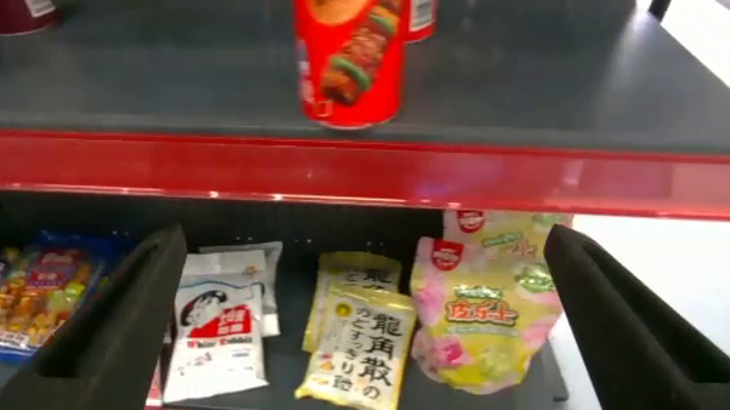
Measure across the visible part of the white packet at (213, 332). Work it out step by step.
Actual size ~ 20.9 cm
Edge pixels: (211, 254), (215, 394)
Size in pixels = sqrt((215 - 211)**2 + (394 - 254)**2) = 140 px
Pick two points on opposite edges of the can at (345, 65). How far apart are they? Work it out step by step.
Actual size ~ 6.3 cm
Edge pixels: (299, 65), (403, 65)
Size in pixels = 403 - 299 = 104 px
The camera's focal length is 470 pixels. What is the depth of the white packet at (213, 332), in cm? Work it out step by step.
Depth = focal length * actual size / size in pixels = 470 * 20.9 / 140 = 70.2 cm
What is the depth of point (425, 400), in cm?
62.1
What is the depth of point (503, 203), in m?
0.299
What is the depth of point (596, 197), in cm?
29.3
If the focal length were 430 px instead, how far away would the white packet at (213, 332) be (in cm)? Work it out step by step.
Depth = focal length * actual size / size in pixels = 430 * 20.9 / 140 = 64.2 cm
